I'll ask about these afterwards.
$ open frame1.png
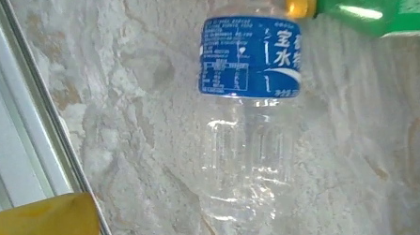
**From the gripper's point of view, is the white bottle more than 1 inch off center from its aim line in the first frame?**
No.

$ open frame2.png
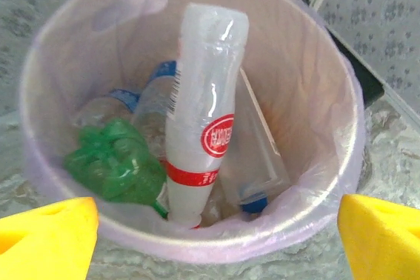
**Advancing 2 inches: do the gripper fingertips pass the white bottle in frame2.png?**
No.

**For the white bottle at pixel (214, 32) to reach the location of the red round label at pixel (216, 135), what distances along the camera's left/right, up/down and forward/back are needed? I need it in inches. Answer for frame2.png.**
right 0.1, down 3.0 and forward 0.7

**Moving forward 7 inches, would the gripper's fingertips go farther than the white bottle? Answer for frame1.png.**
Yes.

